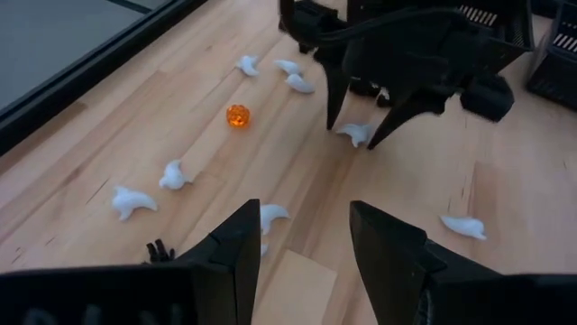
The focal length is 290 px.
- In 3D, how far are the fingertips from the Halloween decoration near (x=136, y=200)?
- The Halloween decoration near (x=136, y=200) is 17.6 centimetres away.
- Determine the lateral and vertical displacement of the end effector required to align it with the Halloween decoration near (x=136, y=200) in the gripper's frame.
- The gripper should go 13.1 centimetres to the left and 4.8 centimetres down.
